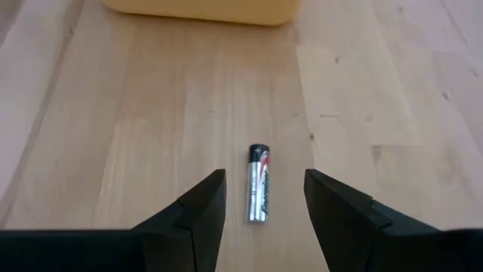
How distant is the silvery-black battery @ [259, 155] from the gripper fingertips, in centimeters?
About 5.6 centimeters.
